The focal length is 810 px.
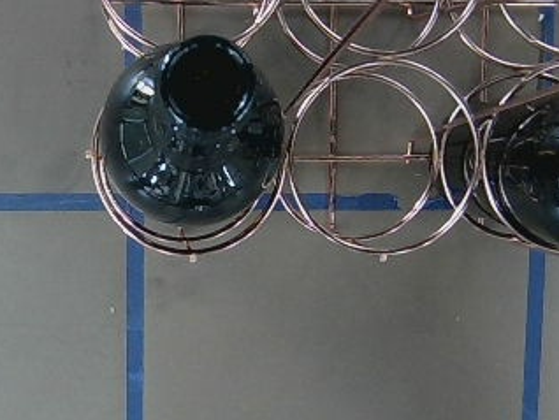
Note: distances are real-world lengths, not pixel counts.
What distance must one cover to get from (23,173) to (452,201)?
23.6cm

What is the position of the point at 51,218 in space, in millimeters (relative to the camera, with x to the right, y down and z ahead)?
(-131, 5, 458)

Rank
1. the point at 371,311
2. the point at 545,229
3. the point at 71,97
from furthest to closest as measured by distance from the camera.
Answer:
the point at 371,311 > the point at 71,97 > the point at 545,229

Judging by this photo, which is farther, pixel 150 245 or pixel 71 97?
pixel 71 97

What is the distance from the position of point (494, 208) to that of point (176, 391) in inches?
8.43

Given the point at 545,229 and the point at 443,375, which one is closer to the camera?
the point at 545,229

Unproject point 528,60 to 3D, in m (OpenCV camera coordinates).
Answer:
(0.143, -0.086, 0.491)

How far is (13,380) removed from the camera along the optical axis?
0.461 metres

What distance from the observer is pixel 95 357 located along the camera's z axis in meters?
0.467

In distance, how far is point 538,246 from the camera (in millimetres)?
379

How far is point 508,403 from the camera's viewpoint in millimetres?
502

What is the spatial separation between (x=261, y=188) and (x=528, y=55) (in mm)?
243

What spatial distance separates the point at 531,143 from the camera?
0.350 m

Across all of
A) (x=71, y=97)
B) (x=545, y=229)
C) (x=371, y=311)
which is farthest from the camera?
(x=371, y=311)

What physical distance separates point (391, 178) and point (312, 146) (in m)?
0.050

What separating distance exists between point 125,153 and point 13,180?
184 mm

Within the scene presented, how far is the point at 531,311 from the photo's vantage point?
500 mm

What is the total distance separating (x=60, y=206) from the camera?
458 mm

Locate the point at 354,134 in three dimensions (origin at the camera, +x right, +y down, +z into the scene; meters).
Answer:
(0.043, -0.044, 0.478)

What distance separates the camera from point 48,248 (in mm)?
459

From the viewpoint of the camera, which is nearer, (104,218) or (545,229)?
(545,229)

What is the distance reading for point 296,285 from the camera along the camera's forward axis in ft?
1.573
